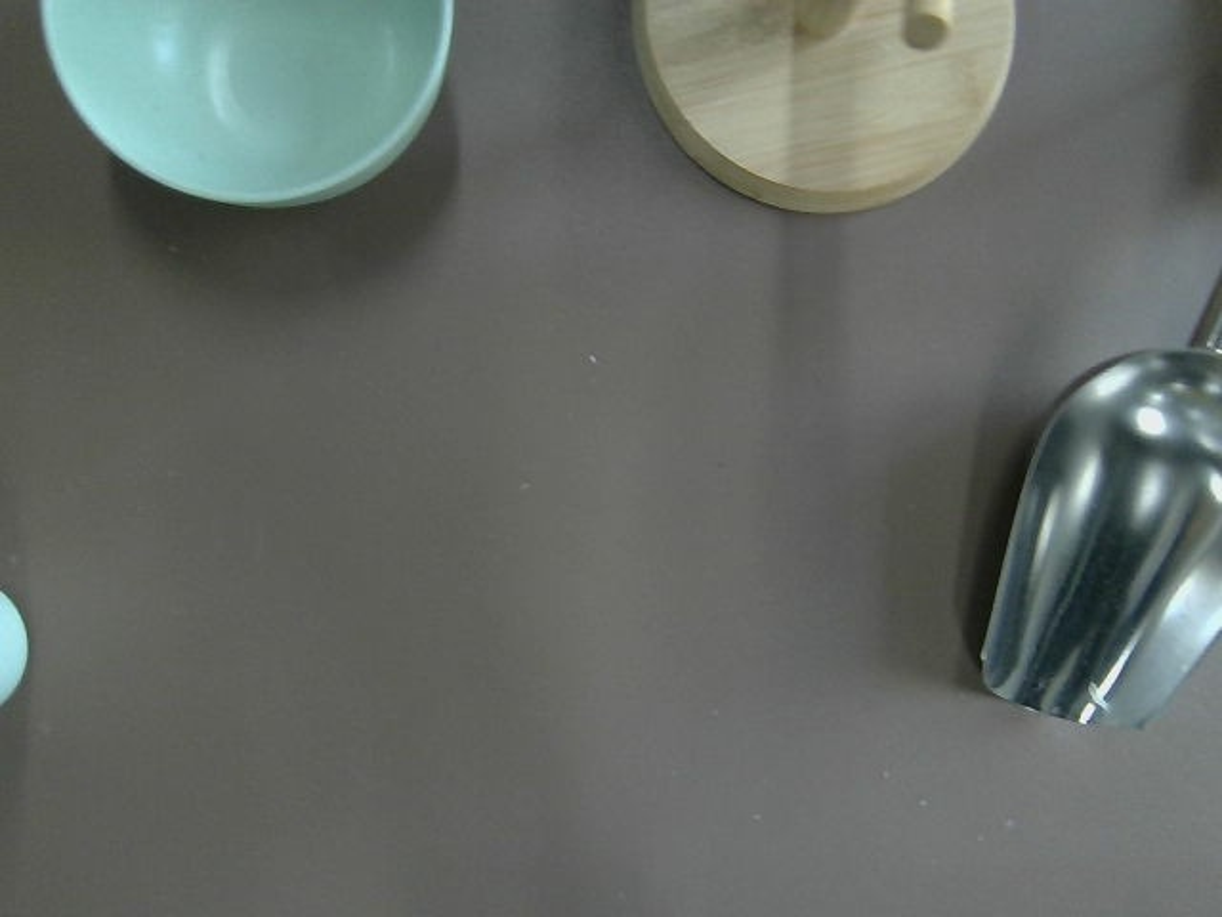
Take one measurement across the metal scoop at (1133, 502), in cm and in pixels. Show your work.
Physical span ~ 14.3 cm
Edge pixels: (1082, 720), (1170, 350)
Span in the image = sqrt((1170 - 1082)**2 + (720 - 350)**2) = 380 px
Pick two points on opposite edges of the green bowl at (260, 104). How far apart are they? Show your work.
Physical span ~ 11.6 cm
Edge pixels: (73, 103), (432, 103)
Span in the image = 432 - 73 = 359 px
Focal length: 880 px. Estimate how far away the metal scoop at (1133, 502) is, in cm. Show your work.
Depth = focal length * physical span / span in the image = 880 * 14.3 / 380 = 33.1 cm
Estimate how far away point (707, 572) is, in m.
0.35
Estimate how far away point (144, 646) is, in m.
0.34
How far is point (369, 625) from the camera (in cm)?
34.6
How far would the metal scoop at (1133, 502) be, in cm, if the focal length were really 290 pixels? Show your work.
Depth = focal length * physical span / span in the image = 290 * 14.3 / 380 = 10.9 cm
